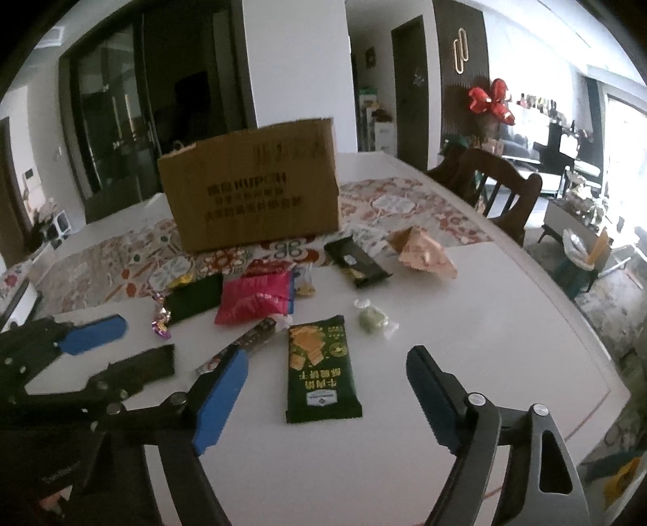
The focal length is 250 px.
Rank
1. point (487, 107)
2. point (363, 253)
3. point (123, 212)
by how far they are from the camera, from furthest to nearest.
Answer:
point (487, 107), point (123, 212), point (363, 253)

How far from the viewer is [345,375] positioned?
169 mm

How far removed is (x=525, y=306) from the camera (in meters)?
0.204

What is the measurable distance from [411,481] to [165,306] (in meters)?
0.271

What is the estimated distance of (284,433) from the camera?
0.145m

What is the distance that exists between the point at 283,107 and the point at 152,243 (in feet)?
4.055

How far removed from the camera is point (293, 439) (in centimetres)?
14.2

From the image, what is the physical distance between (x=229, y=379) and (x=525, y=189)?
0.602 meters

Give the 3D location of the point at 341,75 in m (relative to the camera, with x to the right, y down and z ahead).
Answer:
(0.085, -1.203, 1.114)

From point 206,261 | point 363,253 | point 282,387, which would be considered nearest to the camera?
point 282,387

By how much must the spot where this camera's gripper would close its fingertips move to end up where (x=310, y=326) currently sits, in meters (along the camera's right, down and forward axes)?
(-0.015, 0.004, 0.079)

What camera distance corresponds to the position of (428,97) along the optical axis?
2056mm

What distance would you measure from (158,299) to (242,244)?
0.485 ft

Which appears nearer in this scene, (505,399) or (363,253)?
(505,399)

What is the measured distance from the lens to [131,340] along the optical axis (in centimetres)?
21.5

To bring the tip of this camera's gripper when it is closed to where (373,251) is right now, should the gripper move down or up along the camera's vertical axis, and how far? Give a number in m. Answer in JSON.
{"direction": "up", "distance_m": 0.070}

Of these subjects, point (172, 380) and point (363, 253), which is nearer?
point (172, 380)

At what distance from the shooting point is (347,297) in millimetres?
243

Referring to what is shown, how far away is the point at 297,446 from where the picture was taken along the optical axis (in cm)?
13.8

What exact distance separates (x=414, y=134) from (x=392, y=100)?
0.793 metres

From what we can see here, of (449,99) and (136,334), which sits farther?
(449,99)

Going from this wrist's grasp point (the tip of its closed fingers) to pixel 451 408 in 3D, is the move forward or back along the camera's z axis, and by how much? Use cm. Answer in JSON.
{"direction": "back", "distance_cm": 6.4}

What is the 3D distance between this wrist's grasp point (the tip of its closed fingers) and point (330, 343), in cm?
6.5

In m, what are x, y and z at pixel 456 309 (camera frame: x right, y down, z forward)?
(0.124, 0.030, 0.216)

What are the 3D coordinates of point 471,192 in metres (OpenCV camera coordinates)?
(0.430, -0.256, 0.624)

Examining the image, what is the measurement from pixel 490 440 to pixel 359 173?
0.594 metres

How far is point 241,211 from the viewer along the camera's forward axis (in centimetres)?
30.0
